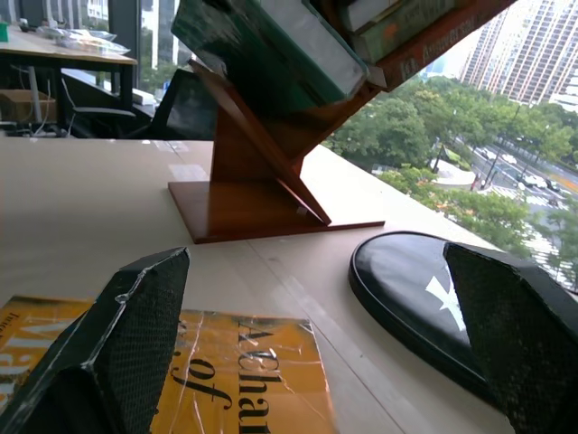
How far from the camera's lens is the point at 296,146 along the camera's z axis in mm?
431

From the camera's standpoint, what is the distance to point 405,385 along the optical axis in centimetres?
25.2

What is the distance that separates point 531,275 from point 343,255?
1.143 feet

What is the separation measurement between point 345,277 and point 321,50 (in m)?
0.224

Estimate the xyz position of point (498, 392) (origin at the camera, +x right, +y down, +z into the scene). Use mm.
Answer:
(47, 38, 76)

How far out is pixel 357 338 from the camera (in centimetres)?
28.7

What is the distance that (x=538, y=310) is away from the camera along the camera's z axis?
6.6 centimetres

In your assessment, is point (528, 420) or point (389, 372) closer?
point (528, 420)

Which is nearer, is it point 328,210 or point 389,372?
point 389,372

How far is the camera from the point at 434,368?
27.2 cm

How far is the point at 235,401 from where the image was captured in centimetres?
20.5

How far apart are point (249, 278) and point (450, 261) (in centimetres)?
26.2

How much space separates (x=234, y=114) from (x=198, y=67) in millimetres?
75

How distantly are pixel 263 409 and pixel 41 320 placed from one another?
0.515 feet

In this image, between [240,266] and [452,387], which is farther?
[240,266]

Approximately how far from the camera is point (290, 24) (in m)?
0.246

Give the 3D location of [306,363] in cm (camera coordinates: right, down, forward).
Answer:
(1.6, 10.2, 24.8)

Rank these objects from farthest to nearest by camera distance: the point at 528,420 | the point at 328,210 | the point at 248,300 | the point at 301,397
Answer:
the point at 328,210
the point at 248,300
the point at 301,397
the point at 528,420

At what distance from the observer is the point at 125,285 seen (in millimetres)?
72

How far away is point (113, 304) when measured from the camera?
6.7 centimetres

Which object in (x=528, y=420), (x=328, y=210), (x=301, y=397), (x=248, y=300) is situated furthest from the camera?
(x=328, y=210)

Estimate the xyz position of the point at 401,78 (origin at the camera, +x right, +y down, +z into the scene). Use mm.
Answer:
(102, -121, 308)
